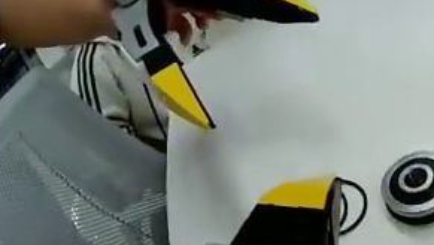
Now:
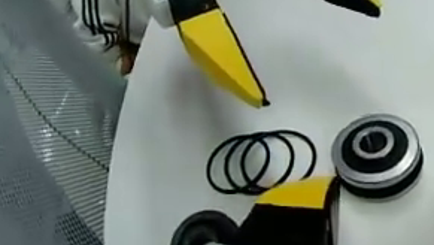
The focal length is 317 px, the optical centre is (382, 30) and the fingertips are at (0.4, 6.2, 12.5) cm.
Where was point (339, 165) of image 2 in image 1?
[388, 200]
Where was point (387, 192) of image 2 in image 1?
[429, 219]
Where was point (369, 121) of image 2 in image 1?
[409, 160]
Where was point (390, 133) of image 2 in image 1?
[428, 168]
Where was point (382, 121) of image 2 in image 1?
[420, 158]
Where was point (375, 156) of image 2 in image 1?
[418, 189]
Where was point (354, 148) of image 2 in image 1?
[400, 185]
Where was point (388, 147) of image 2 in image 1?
[429, 180]
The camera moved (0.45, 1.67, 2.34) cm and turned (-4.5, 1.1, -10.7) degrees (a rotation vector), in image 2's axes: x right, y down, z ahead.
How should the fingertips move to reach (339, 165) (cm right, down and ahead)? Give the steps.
Same point in image 1: (388, 200)
Lens distortion: large, but it mostly cancels out here
Without the rotation = (388, 200) rotated by (4.5, -1.1, 10.7) degrees = (354, 167)
Disparity in x = 354 − 339 = 15 px
Pixels from centre = 354 − 382 = -28 px
Depth = (focal length × move right − pixels from centre × move ahead) / disparity = (317 × 0.45 − (-28) × 2.34) / 15 = (142.65 − (-65.52)) / 15 = 208.17 / 15 = 13.9 cm
Right of the camera ≈ -2.0 cm
Down from the camera ≈ 6.4 cm
From the fingertips = (right, down, depth) − fingertips = (-2.0, 6.4, 13.9) − (0.4, 6.2, 12.5) = (-2.4, 0.2, 1.4) cm
If I closed now, would that point be between the fingertips? maybe
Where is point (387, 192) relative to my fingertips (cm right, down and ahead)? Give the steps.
Same point in image 1: (429, 219)
Lens distortion: too large to triangulate
Depth ≈ 13.1 cm
Right of the camera ≈ 0.2 cm
Down from the camera ≈ 7.4 cm
From the fingertips = (right, down, depth) − fingertips = (0.2, 7.4, 13.1) − (0.4, 6.2, 12.5) = (-0.2, 1.2, 0.6) cm
If I closed now, would that point be between the fingertips? maybe
